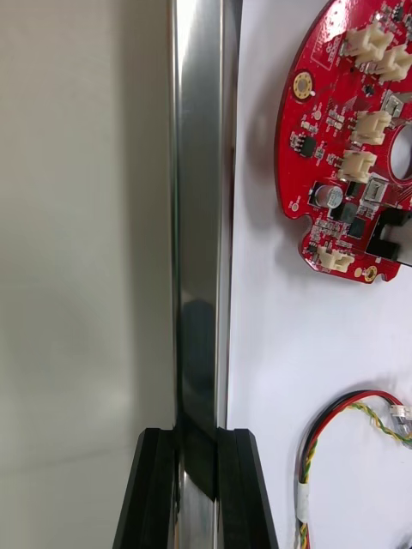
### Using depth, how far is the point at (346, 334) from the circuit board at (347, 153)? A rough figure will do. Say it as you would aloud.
seventy-five millimetres

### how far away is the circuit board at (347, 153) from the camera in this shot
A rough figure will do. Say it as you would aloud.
one hundred ten millimetres

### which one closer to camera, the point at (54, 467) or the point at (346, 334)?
the point at (54, 467)

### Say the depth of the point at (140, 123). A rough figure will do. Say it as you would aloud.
ninety-seven millimetres

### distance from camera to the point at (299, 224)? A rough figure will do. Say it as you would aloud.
one hundred twenty-four millimetres

